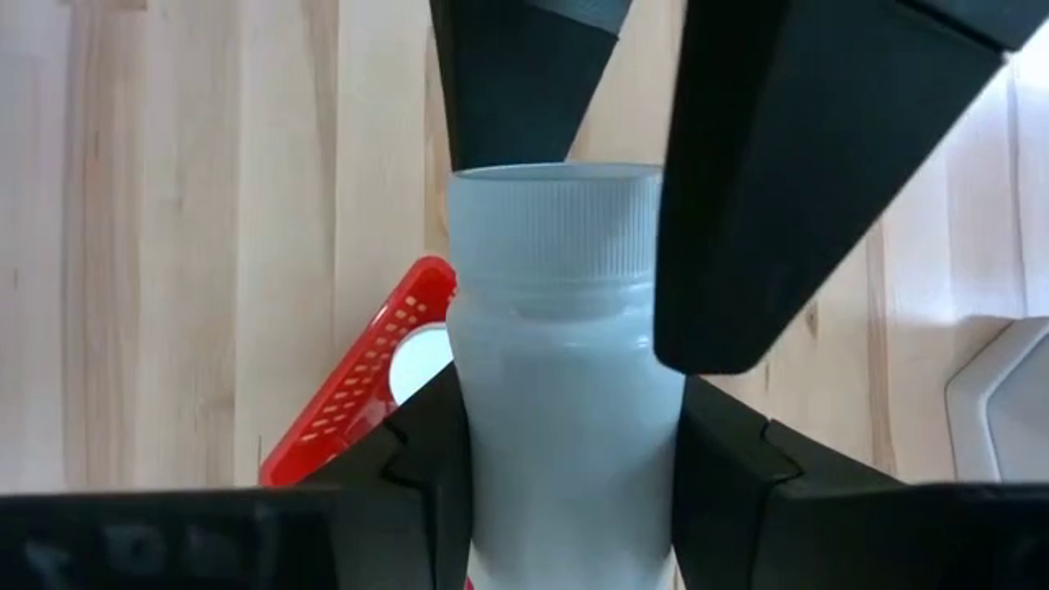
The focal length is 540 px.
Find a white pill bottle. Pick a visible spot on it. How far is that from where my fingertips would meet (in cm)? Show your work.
Where the fingertips would meet: pixel (572, 383), depth ≈ 10.9 cm
White pill bottle: pixel (569, 387), depth ≈ 6.9 cm
Ahead = object depth - fingertip depth = 6.9 - 10.9 = -4.0 cm
Right of the fingertips ≈ -0.4 cm
Down from the fingertips ≈ -0.6 cm
Total distance = sqrt(ahead^2 + right^2 + down^2) = sqrt((-4.0)^2 + (-0.4)^2 + (-0.6)^2) = 4.1 cm
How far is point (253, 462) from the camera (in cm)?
25.5
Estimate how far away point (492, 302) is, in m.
0.071
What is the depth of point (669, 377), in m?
0.072
